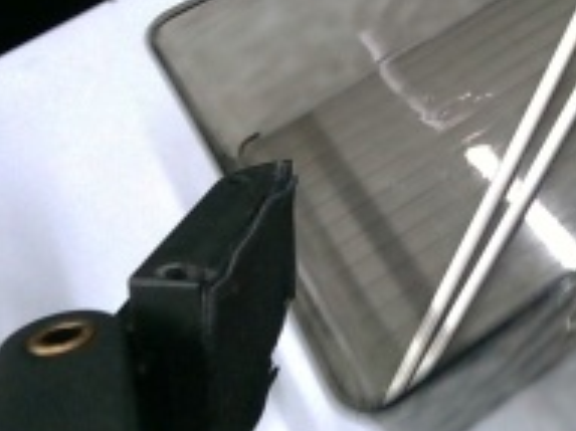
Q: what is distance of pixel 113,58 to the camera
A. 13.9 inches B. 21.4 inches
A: A. 13.9 inches
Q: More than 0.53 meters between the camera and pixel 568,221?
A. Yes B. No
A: B. No
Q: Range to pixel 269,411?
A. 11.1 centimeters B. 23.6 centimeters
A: B. 23.6 centimeters
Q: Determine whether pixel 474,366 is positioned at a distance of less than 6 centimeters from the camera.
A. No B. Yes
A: A. No
